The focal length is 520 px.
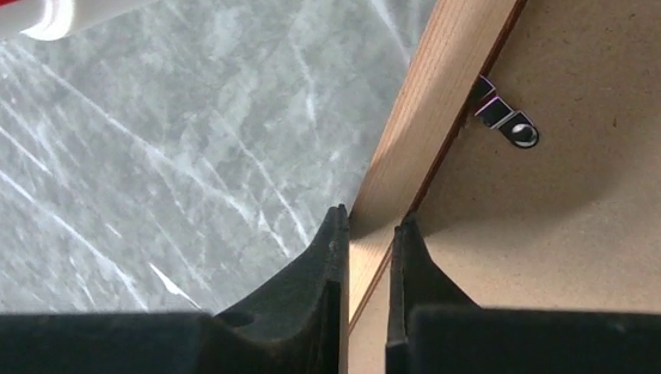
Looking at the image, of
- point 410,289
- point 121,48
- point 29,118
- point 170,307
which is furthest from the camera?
point 170,307

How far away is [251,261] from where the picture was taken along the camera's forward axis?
22.6 centimetres

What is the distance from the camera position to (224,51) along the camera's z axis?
0.166m

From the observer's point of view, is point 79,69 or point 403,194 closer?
point 403,194

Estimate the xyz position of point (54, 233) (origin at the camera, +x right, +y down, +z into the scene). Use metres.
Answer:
(-0.155, 0.026, 0.318)

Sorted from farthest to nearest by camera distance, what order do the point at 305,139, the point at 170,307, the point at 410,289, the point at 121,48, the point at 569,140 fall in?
the point at 170,307 > the point at 121,48 > the point at 305,139 > the point at 569,140 > the point at 410,289

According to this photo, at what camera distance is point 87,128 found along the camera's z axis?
0.235 m

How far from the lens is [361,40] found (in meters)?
0.137

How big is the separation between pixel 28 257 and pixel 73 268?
1.98 inches

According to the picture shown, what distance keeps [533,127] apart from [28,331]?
10.5 cm

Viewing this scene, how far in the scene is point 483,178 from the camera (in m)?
0.130

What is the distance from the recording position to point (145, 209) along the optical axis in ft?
0.814

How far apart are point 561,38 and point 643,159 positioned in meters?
0.033

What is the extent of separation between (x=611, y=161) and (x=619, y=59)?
0.079 feet

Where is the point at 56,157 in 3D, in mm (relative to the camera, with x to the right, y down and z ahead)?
(-129, -15, 265)

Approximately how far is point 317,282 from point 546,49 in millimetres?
68

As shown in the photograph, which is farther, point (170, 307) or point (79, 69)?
point (170, 307)

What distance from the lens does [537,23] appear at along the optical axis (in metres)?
0.103

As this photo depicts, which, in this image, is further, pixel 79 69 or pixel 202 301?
pixel 202 301

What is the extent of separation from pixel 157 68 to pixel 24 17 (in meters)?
0.075

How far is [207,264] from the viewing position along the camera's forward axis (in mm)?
247

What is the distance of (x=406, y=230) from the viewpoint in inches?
4.95

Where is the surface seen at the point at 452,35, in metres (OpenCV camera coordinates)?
(0.025, -0.031, 0.103)
